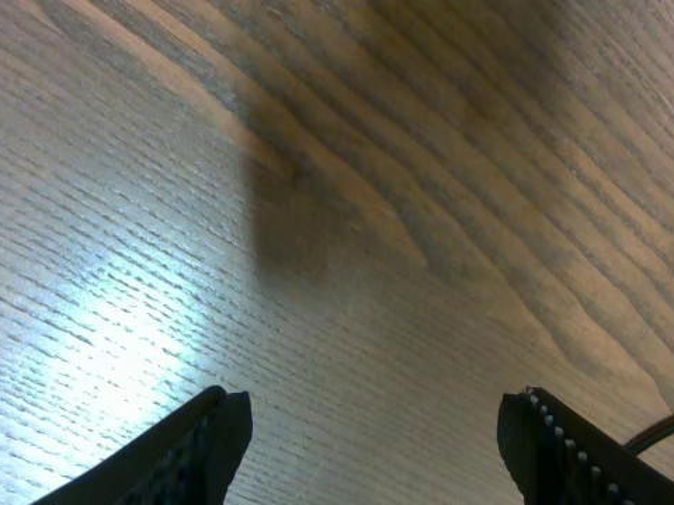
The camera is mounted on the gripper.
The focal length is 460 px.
Q1. Does the camera see point <216, 49> from a shorter distance than point <670, 236>? Write 1 for yes and 0 for no.
A1. 1

Q2. which of point <645, 284> and point <31, 83> does the camera see from farther away
A2. Point <645, 284>.

Q3. Point <194, 455> and point <179, 136>: which is further from the camera?
A3. Point <179, 136>.

Q4. What's the depth to point <566, 483>?
A4. 7.3 cm.

Q5. Distance from point <566, 483> to point <645, 284>?
A5. 15.0 cm.

